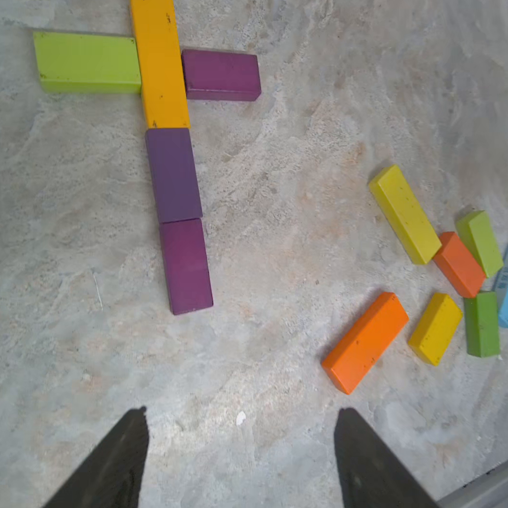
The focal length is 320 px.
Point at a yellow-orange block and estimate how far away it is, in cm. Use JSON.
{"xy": [152, 5], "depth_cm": 22.0}
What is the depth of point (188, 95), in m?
0.232
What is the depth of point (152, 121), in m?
0.215
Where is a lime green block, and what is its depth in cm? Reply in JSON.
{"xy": [85, 63], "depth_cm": 20.3}
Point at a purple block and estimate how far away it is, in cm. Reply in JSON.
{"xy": [220, 75], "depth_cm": 23.5}
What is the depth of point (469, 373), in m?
0.328
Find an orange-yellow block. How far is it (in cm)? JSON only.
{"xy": [374, 331], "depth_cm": 26.9}
